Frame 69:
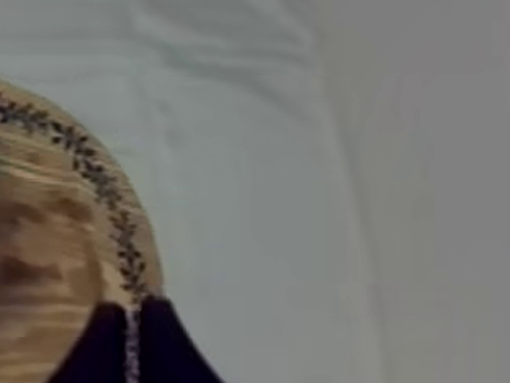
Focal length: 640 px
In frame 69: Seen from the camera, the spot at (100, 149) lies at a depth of 457 mm.
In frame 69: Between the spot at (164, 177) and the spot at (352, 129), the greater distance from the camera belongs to the spot at (352, 129).
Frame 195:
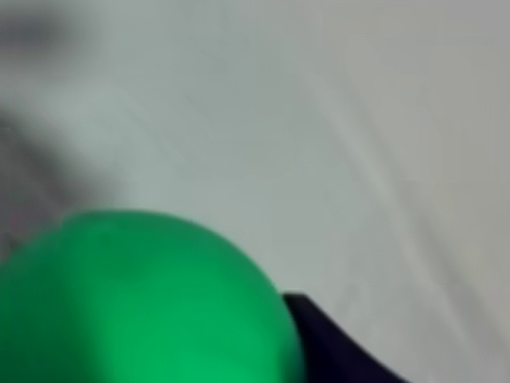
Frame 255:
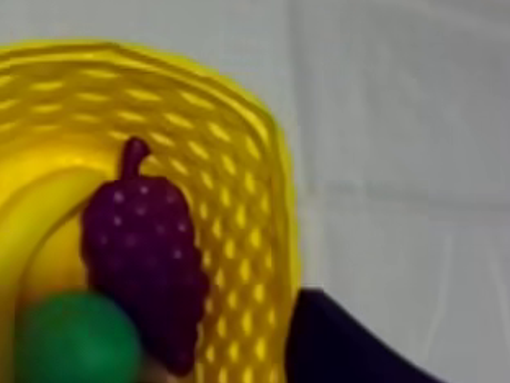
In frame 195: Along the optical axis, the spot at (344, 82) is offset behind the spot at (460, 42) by 74 mm.
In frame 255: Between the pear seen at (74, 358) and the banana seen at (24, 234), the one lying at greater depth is the banana.
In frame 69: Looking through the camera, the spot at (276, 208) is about 560 mm away.
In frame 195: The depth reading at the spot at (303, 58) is 449 mm.
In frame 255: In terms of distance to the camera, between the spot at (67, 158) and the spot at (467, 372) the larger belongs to the spot at (467, 372).
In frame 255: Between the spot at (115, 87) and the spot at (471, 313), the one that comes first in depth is the spot at (115, 87).
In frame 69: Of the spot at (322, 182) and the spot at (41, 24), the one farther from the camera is the spot at (322, 182).
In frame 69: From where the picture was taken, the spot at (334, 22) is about 635 mm away.
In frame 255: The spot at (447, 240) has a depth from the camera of 460 mm.
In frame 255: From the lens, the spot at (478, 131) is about 510 mm away.
